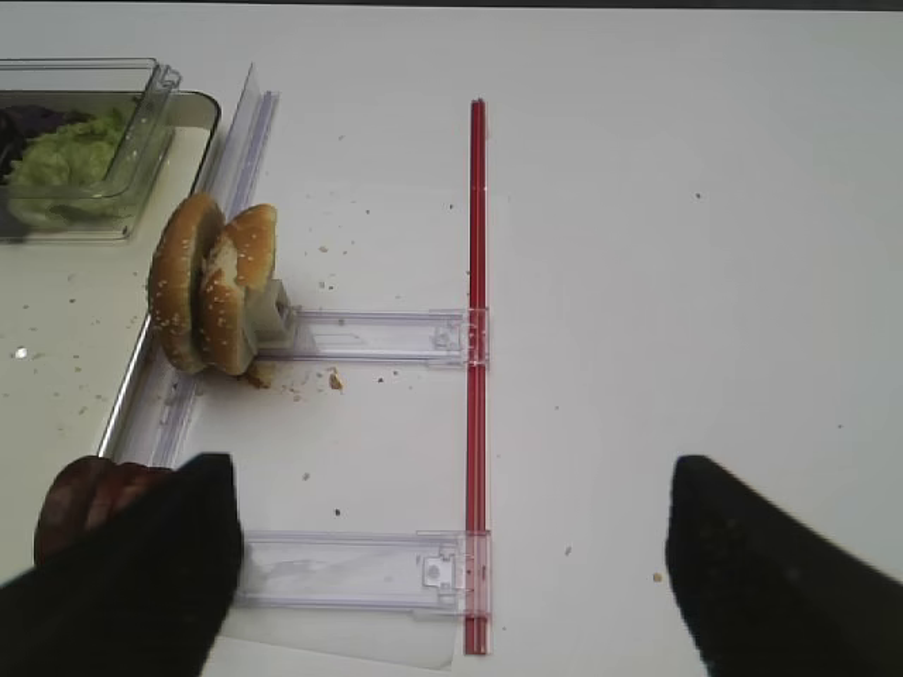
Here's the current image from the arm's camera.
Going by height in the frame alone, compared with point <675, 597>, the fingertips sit higher.
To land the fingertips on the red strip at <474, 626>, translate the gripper 1.0cm to the right, 17.1cm down and 14.1cm forward.
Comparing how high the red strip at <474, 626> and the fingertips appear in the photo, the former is lower.
